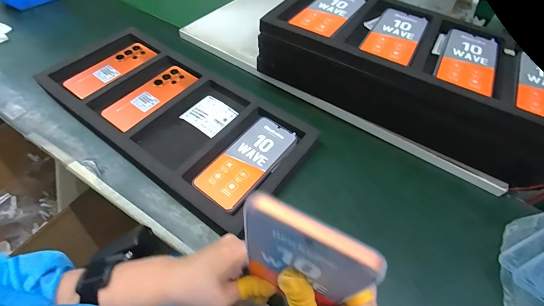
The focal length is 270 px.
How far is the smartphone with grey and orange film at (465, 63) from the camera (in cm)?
42.2
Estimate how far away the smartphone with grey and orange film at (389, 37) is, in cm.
44.7
